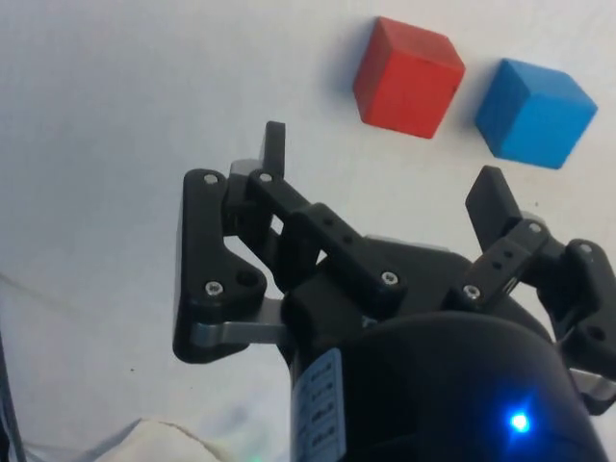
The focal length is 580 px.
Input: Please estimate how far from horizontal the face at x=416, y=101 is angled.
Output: 3°
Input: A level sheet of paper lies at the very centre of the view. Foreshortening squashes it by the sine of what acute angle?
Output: 49°
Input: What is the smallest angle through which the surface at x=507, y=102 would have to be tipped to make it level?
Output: 89°
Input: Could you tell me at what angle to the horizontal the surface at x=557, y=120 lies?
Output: 1°
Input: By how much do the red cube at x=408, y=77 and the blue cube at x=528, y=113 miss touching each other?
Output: 4.5cm
